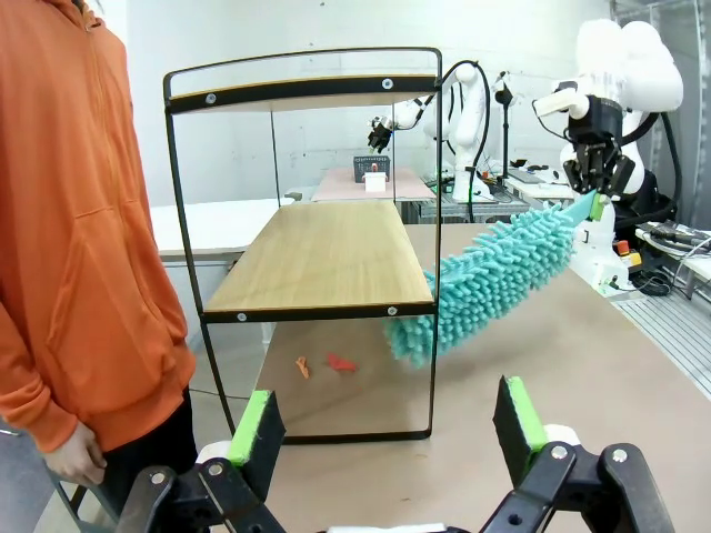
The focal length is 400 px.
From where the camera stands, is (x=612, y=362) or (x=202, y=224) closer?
(x=612, y=362)

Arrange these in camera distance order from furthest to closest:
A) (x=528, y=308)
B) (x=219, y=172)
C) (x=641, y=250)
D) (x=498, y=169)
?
(x=219, y=172) → (x=498, y=169) → (x=641, y=250) → (x=528, y=308)

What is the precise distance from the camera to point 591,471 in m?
0.09

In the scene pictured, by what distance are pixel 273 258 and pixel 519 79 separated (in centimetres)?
334.3

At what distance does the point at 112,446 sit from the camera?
426 mm

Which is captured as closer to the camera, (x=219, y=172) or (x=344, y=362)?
(x=344, y=362)

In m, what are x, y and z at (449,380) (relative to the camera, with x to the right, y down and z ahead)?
(0.107, 0.116, 0.483)

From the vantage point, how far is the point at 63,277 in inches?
14.43

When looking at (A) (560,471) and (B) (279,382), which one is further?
(B) (279,382)

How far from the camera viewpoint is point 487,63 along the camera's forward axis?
9.436 ft

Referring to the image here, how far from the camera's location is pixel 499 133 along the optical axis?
275.0 cm

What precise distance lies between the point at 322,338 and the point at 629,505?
53.4cm

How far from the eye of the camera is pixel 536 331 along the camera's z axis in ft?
1.89

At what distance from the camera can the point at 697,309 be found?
2.763ft

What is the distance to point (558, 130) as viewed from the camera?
308.8 cm

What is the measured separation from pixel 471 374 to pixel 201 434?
4.600 ft

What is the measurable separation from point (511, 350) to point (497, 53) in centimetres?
319.7

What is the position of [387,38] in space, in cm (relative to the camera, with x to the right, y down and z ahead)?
(18.8, -200.4, 280.7)

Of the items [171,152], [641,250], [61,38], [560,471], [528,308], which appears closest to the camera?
[560,471]

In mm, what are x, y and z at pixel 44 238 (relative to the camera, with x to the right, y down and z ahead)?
(-352, -54, 342)

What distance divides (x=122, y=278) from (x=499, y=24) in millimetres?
3455

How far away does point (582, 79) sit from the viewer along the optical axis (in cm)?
46.7

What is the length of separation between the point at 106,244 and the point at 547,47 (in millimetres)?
3639
